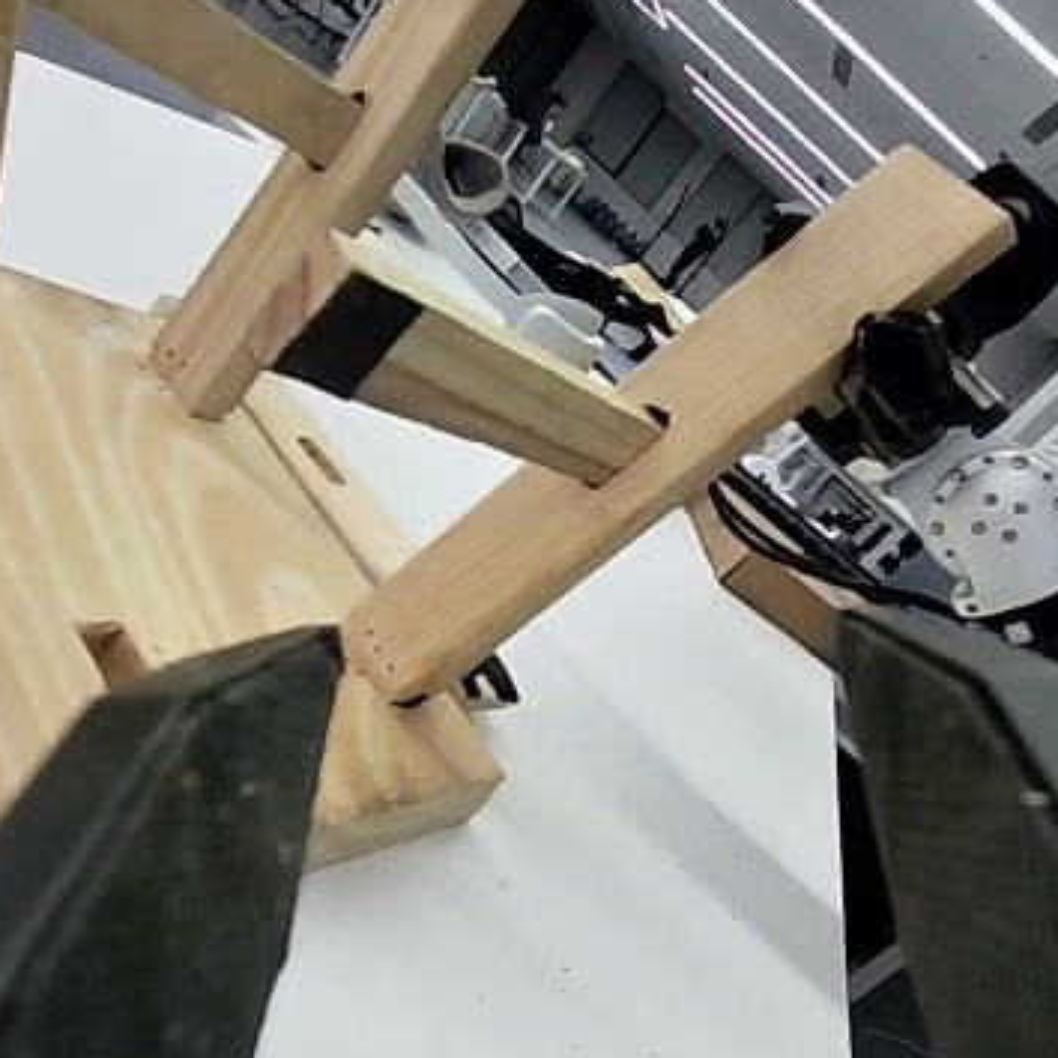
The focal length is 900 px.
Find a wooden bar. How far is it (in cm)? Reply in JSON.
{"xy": [907, 234], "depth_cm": 25.5}
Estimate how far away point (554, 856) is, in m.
0.32
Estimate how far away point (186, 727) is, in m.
0.07
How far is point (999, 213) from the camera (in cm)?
24.8
